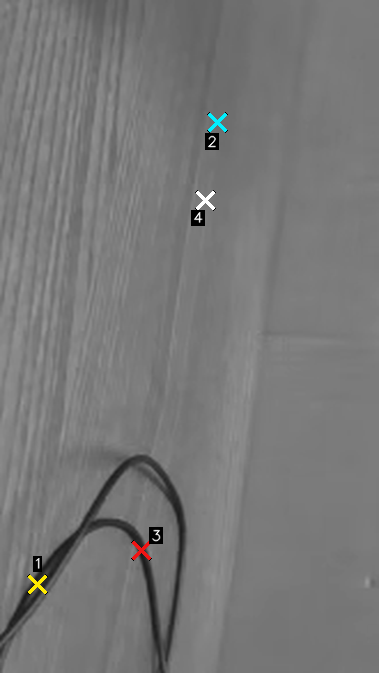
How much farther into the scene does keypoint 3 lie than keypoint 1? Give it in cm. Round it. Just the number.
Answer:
9
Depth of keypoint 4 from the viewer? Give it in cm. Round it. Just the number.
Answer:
55
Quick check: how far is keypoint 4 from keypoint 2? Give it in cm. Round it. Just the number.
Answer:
6
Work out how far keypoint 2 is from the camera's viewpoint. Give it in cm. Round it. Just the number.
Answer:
56
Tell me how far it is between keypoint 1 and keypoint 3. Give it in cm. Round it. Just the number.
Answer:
10
